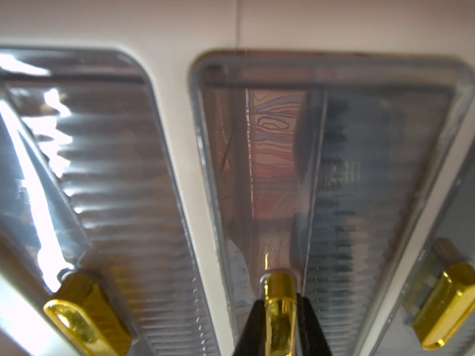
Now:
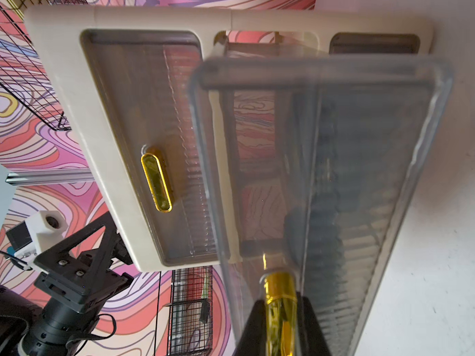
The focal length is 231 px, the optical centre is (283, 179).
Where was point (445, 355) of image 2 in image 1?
out of view
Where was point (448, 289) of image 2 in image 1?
out of view
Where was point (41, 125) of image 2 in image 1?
hidden
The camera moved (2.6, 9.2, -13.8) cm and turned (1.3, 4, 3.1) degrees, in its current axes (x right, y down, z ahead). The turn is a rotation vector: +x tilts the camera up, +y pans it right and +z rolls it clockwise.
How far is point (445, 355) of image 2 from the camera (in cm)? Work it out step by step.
In image 1: out of view, so can't triangulate
Estimated depth ≈ 18.2 cm
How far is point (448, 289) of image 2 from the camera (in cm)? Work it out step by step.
In image 1: out of view, so can't triangulate
Estimated depth ≈ 17.6 cm
